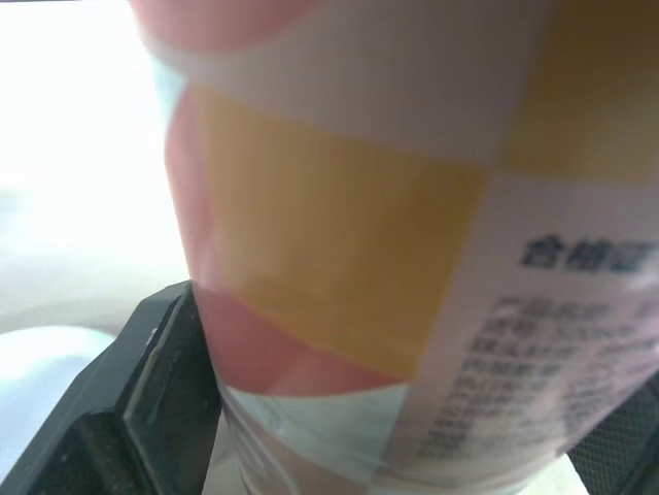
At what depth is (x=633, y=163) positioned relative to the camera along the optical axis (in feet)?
0.12

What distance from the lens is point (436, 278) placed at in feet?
0.14

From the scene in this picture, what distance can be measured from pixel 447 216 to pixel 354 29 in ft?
0.06

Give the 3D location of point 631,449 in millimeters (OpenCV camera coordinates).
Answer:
(46, 31, 61)

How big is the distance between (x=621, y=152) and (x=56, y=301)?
0.424 ft

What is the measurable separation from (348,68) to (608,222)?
0.03 meters

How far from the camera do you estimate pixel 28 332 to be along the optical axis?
0.10 meters

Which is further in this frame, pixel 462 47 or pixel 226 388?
pixel 226 388

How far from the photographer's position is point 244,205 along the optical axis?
44mm

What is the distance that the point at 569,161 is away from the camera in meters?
0.04

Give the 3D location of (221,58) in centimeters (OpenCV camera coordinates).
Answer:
(-1.0, -1.8, 3.7)

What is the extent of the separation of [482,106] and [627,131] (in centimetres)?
1.3

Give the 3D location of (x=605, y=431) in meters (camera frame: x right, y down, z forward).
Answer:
(0.045, 0.030, 0.066)

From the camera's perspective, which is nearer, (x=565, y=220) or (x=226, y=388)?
(x=565, y=220)

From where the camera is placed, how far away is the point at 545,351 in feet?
0.16

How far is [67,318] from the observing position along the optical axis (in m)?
0.11

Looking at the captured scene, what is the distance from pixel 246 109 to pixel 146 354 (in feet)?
0.14

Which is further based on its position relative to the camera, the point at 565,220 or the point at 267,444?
the point at 267,444

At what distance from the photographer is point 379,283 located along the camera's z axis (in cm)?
4.3

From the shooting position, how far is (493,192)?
0.123 ft
